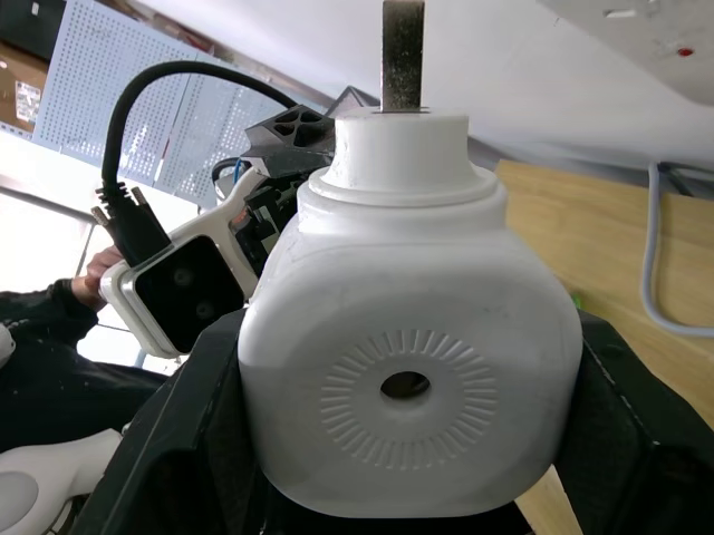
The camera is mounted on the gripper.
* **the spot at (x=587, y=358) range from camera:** 0.07 m.
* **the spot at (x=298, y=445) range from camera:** 0.08 m.
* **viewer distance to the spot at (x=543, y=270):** 0.07 m.
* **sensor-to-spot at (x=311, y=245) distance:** 0.07 m.
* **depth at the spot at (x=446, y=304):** 0.07 m.
